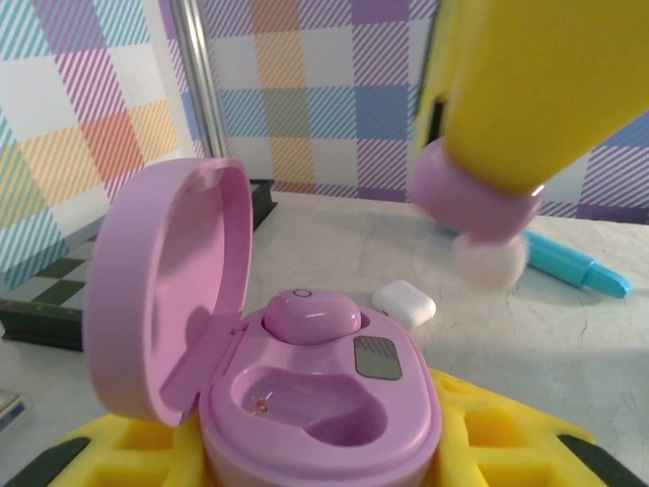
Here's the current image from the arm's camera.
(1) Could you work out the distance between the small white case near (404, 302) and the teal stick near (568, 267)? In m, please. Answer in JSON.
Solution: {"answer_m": 0.179}
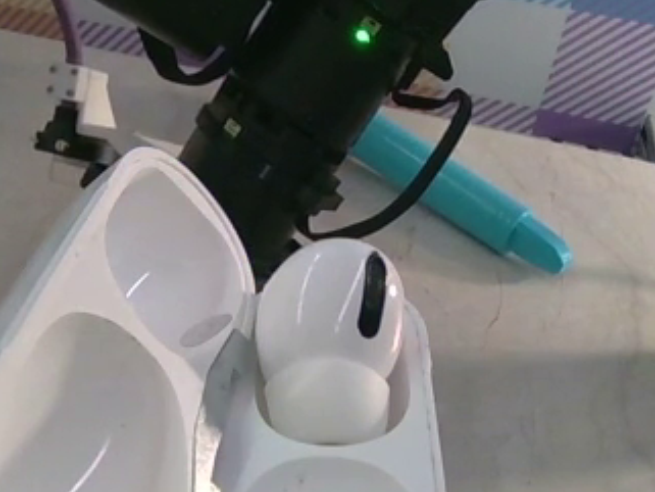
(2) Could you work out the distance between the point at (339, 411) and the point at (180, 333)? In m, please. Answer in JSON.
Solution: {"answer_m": 0.017}
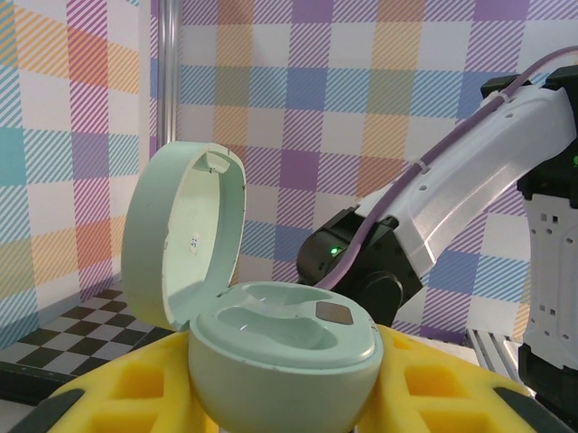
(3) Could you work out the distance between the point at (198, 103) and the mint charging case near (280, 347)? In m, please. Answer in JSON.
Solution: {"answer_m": 0.865}
